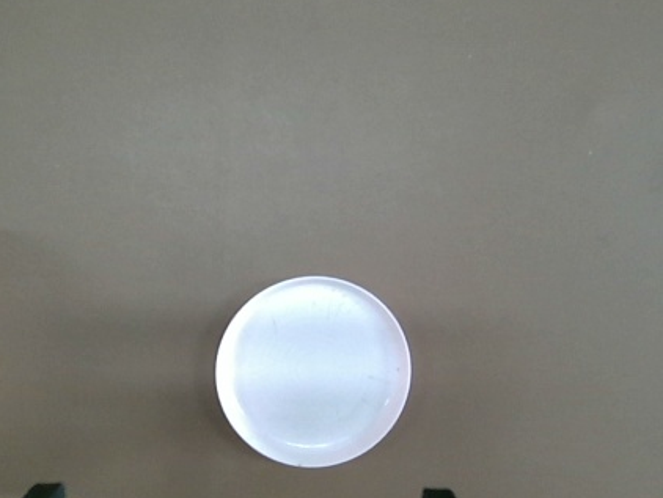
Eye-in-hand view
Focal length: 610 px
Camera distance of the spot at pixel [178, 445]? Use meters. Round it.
The spot at pixel [178, 445] sits about 0.58 m away.

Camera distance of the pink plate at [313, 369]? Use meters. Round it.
The pink plate at [313, 369] sits about 0.59 m away.

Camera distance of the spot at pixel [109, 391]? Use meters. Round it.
The spot at pixel [109, 391] sits about 0.57 m away.

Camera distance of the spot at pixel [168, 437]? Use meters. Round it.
The spot at pixel [168, 437] sits about 0.58 m away.

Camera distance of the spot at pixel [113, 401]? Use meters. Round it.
The spot at pixel [113, 401] sits about 0.57 m away.

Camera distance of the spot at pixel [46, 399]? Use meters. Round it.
The spot at pixel [46, 399] sits about 0.56 m away.

